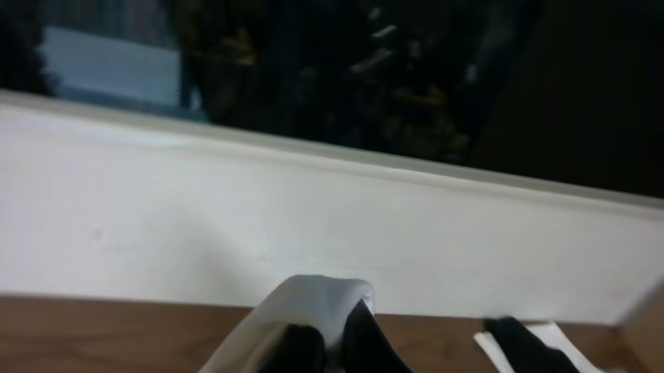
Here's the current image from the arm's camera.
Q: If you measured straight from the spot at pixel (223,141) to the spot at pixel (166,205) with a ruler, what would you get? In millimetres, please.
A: ~153 mm
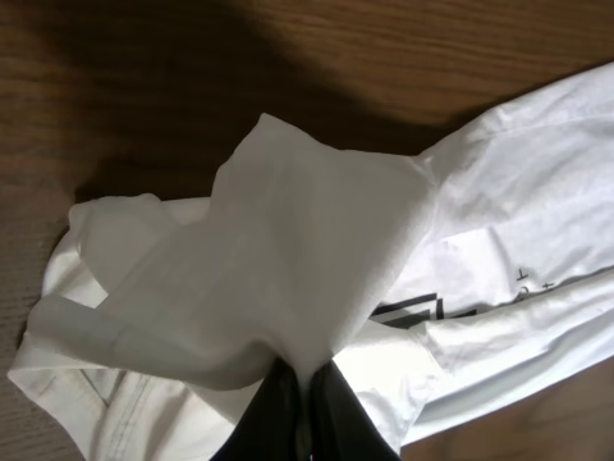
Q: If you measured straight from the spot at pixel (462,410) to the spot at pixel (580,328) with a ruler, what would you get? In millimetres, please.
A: ~150 mm
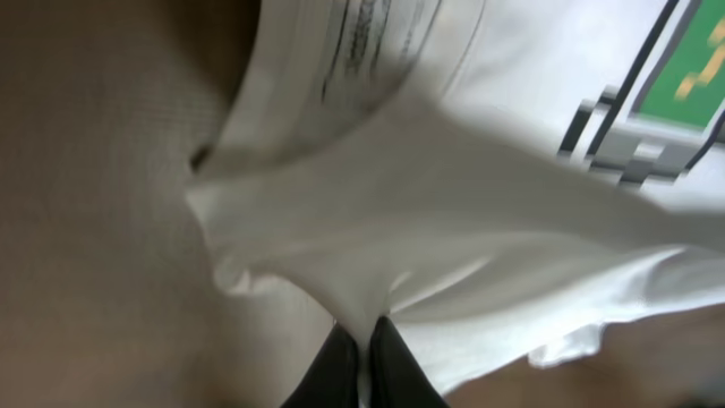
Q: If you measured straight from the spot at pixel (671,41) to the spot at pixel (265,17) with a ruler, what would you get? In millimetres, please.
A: ~169 mm
